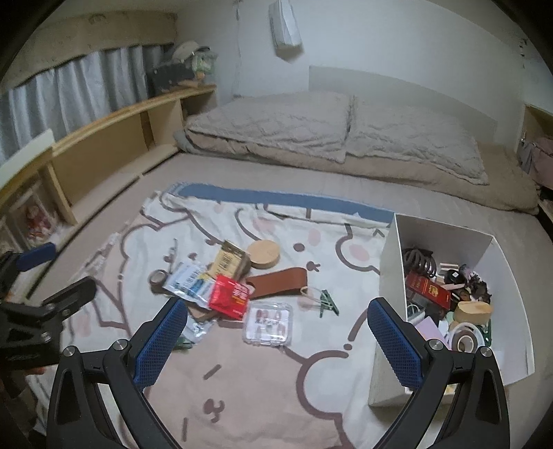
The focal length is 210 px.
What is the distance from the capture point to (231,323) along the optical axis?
1.016 feet

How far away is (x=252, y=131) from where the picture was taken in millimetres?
719

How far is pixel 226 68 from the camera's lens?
815 mm

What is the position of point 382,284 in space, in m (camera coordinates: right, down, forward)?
(0.174, 0.072, 0.328)

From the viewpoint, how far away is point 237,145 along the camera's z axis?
729mm

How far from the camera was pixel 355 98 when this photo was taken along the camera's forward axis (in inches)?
28.35

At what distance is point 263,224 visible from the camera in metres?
0.471

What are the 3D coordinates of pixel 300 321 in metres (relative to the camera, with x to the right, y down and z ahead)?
(0.033, 0.122, 0.310)

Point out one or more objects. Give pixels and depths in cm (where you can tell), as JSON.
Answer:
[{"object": "red book", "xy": [429, 287], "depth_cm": 26.2}, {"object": "clear case", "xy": [269, 323]}, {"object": "white box", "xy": [391, 263], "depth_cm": 30.0}, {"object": "wooden cup", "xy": [474, 311]}, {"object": "coiled spring", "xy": [420, 261], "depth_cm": 32.3}]

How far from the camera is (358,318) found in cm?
30.7

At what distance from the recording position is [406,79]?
665mm

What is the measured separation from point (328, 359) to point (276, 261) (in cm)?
19.9

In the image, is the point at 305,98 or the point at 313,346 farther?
the point at 305,98

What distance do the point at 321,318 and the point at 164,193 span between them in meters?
0.558

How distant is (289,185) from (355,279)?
363 millimetres

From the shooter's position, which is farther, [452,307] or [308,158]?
[308,158]

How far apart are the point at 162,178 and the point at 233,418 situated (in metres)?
0.760

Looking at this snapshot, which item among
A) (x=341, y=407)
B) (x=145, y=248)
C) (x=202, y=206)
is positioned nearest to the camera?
(x=341, y=407)
